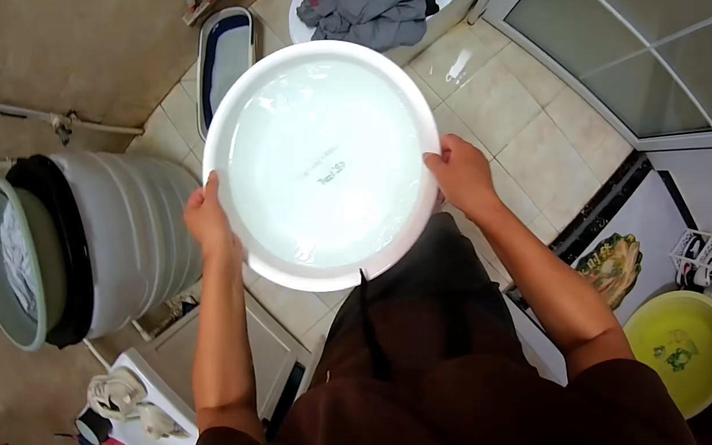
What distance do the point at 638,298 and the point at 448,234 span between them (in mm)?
1333

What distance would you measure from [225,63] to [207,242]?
1060 mm

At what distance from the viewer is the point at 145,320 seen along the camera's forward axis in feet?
4.177

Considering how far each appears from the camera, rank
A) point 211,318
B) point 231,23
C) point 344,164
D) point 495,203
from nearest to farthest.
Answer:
point 495,203 → point 211,318 → point 344,164 → point 231,23

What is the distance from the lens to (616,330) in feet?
1.006

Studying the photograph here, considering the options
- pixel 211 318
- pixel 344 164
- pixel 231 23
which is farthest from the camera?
pixel 231 23

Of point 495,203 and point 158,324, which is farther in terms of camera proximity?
point 158,324

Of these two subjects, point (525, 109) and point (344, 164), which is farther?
point (525, 109)

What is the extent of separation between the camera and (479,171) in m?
0.392

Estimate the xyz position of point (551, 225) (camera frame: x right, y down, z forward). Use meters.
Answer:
(0.793, 0.029, 1.293)

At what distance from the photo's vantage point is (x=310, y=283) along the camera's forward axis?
491 mm

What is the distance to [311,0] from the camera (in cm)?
81.7

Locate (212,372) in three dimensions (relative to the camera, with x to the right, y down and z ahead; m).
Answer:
(-0.185, 0.188, 0.390)

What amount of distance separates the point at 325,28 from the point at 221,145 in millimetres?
540

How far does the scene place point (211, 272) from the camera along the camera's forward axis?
17.19 inches

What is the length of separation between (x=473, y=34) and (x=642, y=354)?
1831 millimetres

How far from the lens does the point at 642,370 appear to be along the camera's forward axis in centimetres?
24.3

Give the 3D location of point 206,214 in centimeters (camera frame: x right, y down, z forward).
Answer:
(-20.3, -0.6, 45.1)

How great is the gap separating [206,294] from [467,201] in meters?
0.348

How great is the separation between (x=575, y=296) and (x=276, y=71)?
49.6 cm

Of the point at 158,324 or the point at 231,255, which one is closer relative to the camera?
the point at 231,255

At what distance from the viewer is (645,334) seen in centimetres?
128.5

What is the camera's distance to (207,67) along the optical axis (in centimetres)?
125.0
